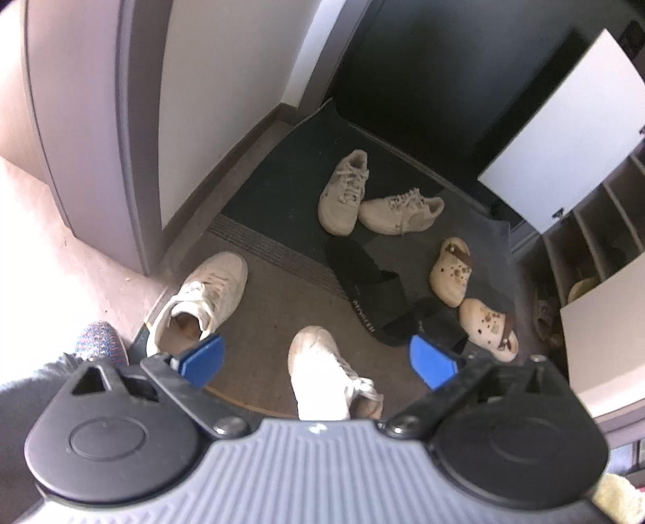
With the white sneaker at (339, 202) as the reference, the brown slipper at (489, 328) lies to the right in the picture.
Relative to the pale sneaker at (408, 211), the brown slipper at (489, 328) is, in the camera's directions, 212 mm to the right, 320 mm down and 92 mm back.
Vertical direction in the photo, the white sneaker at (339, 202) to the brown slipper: down.
